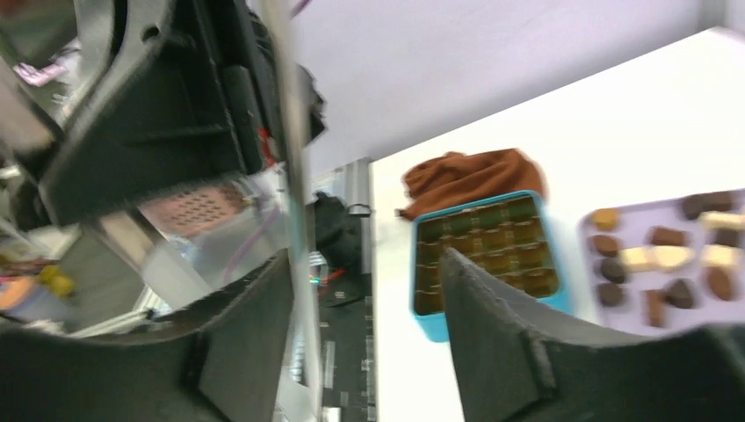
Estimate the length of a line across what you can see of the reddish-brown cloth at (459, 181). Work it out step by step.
Physical span ≈ 21.6 cm
Opposite edges: (409, 190), (537, 168)
Span in the image = √((537 − 409)² + (190 − 168)²) = 130 px
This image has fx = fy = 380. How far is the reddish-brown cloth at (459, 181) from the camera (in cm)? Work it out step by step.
Depth = focal length × physical span / span in the image = 380 × 21.6 / 130 = 63.1 cm
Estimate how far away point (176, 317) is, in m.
0.08
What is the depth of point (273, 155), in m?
0.19
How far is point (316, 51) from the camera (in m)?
0.75
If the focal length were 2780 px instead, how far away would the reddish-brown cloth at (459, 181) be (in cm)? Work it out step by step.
Depth = focal length × physical span / span in the image = 2780 × 21.6 / 130 = 461.9 cm
